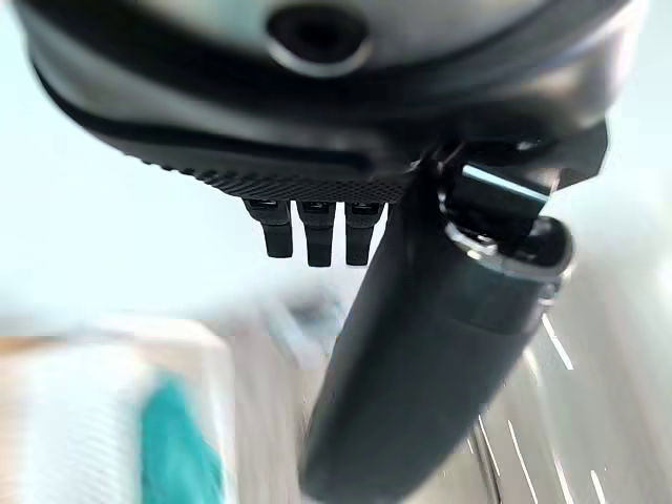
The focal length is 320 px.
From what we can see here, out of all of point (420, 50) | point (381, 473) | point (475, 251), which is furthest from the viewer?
point (381, 473)

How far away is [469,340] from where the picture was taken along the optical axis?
0.077 metres

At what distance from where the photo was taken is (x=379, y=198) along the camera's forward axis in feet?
0.289

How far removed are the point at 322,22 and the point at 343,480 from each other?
14.1 centimetres

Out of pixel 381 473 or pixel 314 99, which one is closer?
pixel 314 99

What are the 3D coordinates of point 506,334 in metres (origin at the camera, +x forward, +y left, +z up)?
(0.075, -0.037, -0.016)

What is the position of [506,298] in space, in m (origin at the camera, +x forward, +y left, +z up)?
(0.071, -0.035, -0.008)

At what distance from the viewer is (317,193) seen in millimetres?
93

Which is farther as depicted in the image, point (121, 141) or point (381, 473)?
point (381, 473)

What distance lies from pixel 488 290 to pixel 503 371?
0.027m

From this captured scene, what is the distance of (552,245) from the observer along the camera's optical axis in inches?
2.92

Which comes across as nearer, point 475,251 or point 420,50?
point 420,50

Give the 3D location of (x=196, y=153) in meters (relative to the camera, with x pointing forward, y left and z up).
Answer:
(0.068, 0.033, 0.024)

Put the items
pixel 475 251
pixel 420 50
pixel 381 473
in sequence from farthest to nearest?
pixel 381 473 > pixel 475 251 > pixel 420 50

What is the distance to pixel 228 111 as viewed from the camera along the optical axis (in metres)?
0.059

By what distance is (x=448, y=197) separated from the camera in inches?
2.67

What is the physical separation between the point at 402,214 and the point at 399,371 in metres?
0.042

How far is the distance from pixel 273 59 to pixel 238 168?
0.029 meters

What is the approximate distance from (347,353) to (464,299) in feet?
0.154

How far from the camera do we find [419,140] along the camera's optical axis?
6.1 cm

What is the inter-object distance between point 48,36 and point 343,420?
11.7 cm

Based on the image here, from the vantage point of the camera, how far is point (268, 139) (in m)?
0.064

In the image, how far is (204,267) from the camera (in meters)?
0.363
